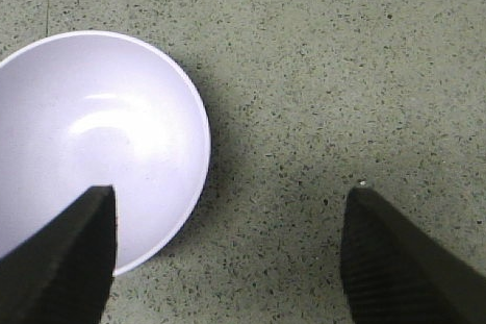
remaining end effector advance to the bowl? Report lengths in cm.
18.0 cm
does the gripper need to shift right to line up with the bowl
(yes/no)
no
